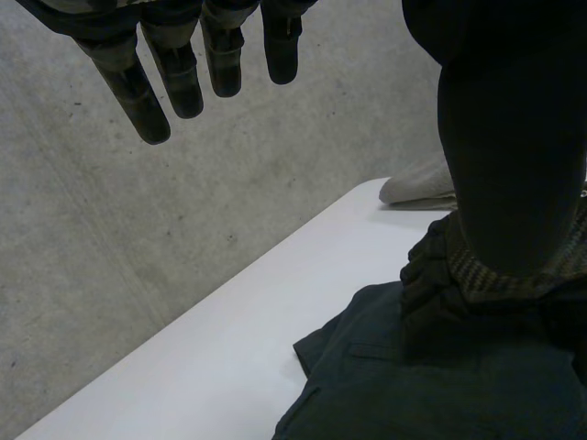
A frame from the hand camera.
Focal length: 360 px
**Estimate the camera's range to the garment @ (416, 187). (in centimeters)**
approximately 64.8 centimeters

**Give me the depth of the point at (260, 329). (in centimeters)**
approximately 52.3 centimeters

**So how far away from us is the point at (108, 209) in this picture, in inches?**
approximately 25.2 inches

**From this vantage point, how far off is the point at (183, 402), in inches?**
approximately 17.3 inches

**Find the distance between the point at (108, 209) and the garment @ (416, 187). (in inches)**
approximately 21.8 inches

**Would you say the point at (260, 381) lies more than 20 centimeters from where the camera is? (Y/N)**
Y

